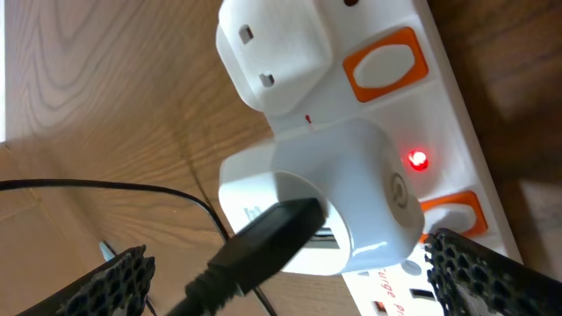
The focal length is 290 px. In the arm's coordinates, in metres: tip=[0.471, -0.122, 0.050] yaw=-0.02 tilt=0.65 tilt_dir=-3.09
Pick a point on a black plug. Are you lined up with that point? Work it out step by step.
Black plug: at (262, 246)
Spot straight below the gripper: (282, 256)
Error right in the image ≈ 0.011 m (measured parallel to the ground, though from here the point appears left of the landing spot)
Error up in the image ≈ 0.029 m
Image right, in the arm's axes = (cos(yaw), sin(yaw)) = (cos(-0.02), sin(-0.02)) = (1.000, -0.020)
Image up, in the arm's axes = (-sin(yaw), cos(yaw)) = (0.020, 1.000)
Move = error right · image right + error up · image up = 0.011 · (1.000, -0.020) + 0.029 · (0.020, 1.000) = (0.012, 0.029) m
New position = tip + move = (0.471, -0.122) + (0.012, 0.029) = (0.483, -0.093) m
Distance to move = √(0.012² + 0.029²) = 0.031 m
Lined up (within 0.02 m)? 0.031 ≥ 0.02, so no
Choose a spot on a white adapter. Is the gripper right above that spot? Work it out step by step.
White adapter: at (352, 202)
Spot straight below the gripper: (282, 256)
Error right in the image ≈ 0.021 m
Error up in the image ≈ 0.032 m
Image right, in the arm's axes = (cos(yaw), sin(yaw)) = (cos(-0.02), sin(-0.02)) = (1.000, -0.020)
Image up, in the arm's axes = (-sin(yaw), cos(yaw)) = (0.020, 1.000)
Move = error right · image right + error up · image up = 0.021 · (1.000, -0.020) + 0.032 · (0.020, 1.000) = (0.022, 0.032) m
New position = tip + move = (0.471, -0.122) + (0.022, 0.032) = (0.493, -0.090) m
Distance to move = √(0.022² + 0.032²) = 0.039 m
Lined up (within 0.02 m)? 0.039 ≥ 0.02, so no
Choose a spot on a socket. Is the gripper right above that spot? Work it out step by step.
Socket: at (457, 114)
Spot straight below the gripper: (282, 256)
Error right in the image ≈ 0.035 m
Error up in the image ≈ 0.048 m
Image right, in the arm's axes = (cos(yaw), sin(yaw)) = (cos(-0.02), sin(-0.02)) = (1.000, -0.020)
Image up, in the arm's axes = (-sin(yaw), cos(yaw)) = (0.020, 1.000)
Move = error right · image right + error up · image up = 0.035 · (1.000, -0.020) + 0.048 · (0.020, 1.000) = (0.036, 0.047) m
New position = tip + move = (0.471, -0.122) + (0.036, 0.047) = (0.507, -0.075) m
Distance to move = √(0.036² + 0.047²) = 0.059 m
Lined up (within 0.02 m)? 0.059 ≥ 0.02, so no
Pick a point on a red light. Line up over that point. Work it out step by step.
Red light: at (418, 160)
Spot straight below the gripper: (282, 256)
Error right in the image ≈ 0.028 m
Error up in the image ≈ 0.033 m
Image right, in the arm's axes = (cos(yaw), sin(yaw)) = (cos(-0.02), sin(-0.02)) = (1.000, -0.020)
Image up, in the arm's axes = (-sin(yaw), cos(yaw)) = (0.020, 1.000)
Move = error right · image right + error up · image up = 0.028 · (1.000, -0.020) + 0.033 · (0.020, 1.000) = (0.029, 0.032) m
New position = tip + move = (0.471, -0.122) + (0.029, 0.032) = (0.500, -0.090) m
Distance to move = √(0.029² + 0.032²) = 0.043 m
Lined up already (within 0.02 m)? 0.043 ≥ 0.02, so no
